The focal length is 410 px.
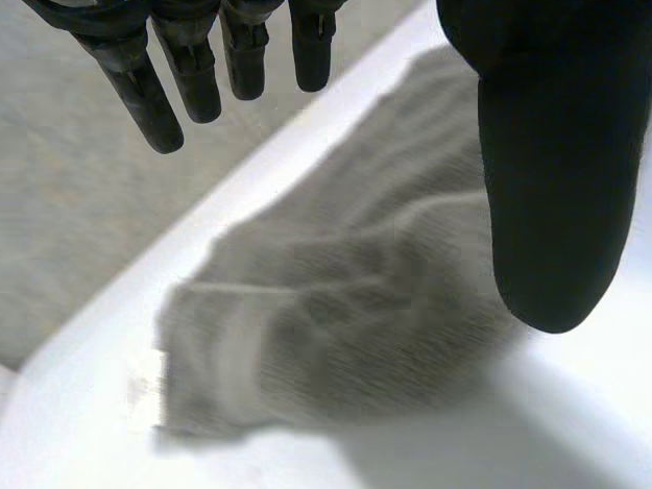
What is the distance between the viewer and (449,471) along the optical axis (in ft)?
0.57

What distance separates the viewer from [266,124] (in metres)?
0.75

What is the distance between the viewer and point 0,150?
592 millimetres

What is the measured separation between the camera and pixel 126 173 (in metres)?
0.67

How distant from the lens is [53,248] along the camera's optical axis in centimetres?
65.4

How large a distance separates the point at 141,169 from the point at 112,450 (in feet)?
1.55

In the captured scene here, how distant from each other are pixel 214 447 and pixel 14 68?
24.07 inches

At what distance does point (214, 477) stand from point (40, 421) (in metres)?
0.34

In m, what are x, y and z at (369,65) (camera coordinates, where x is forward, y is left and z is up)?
(0.739, -0.079, 0.325)

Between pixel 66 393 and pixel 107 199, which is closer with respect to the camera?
pixel 66 393

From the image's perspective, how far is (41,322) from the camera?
0.67 metres

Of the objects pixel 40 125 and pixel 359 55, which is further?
pixel 359 55

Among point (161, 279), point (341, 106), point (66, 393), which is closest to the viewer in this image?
point (66, 393)

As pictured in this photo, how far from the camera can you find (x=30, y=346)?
2.215ft

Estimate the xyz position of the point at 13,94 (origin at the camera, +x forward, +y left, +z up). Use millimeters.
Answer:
(582, 445, 214)

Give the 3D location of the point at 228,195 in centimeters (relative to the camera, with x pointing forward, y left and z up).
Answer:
(65.9, 15.6, 7.9)

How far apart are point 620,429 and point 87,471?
376mm

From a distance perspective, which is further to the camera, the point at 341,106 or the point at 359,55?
the point at 359,55

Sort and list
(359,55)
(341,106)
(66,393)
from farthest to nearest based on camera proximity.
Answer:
1. (359,55)
2. (341,106)
3. (66,393)

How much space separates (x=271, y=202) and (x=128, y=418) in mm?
288

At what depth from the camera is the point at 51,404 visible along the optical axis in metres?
0.48

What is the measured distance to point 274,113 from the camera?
2.480 feet

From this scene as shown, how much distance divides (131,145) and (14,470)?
0.47m
